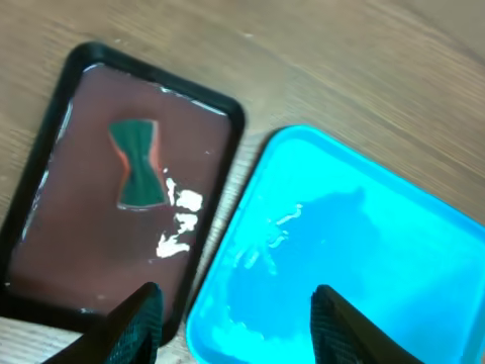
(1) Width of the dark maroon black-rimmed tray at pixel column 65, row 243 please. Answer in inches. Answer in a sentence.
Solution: To fit around the dark maroon black-rimmed tray at pixel column 65, row 243, the fingers should spread 7.8 inches.
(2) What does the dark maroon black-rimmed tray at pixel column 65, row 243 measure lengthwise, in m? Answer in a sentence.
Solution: Tip to tip, the dark maroon black-rimmed tray at pixel column 65, row 243 measures about 0.292 metres.
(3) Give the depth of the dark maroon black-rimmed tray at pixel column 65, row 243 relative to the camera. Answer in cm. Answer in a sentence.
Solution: The depth of the dark maroon black-rimmed tray at pixel column 65, row 243 is 33.8 centimetres.
